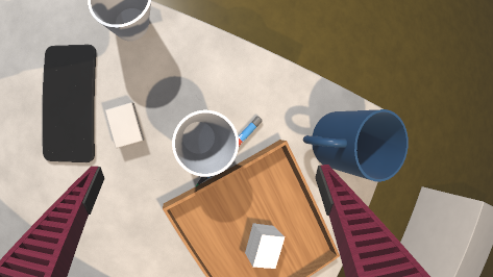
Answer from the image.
- The tray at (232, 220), left or right of the fingertips, and how much, in m? Return JSON. Use signs: + is right.
- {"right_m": 0.020}
- Sideways distance, fingertips to the mug at (372, 145), in m? Return JSON. Positive means right.
- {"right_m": 0.225}
- How much reach is still needed along the approach axis to get level with the cup at (205, 143), in m? Return JSON.
- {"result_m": 0.207}
- How long is a straight line from the fingertips to the block at (124, 125), in m? Return JSON.
- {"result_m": 0.245}
- how far away is the block at (264, 246) from the camera in this shot
Give it in m. Return JSON.
- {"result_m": 0.357}
- Between point (343, 129) and the phone, which sits closer to the tool tip? Return JSON.
- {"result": "point (343, 129)"}
- Camera view: the block at (264, 246) left or right of the gripper? Return JSON.
- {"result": "right"}
- Where does the cup at (122, 2) sit relative to the end effector, in its frame, along all three axes, in m? Return JSON. Count right and up and forward as positive.
- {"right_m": -0.125, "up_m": 0.031, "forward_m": 0.274}
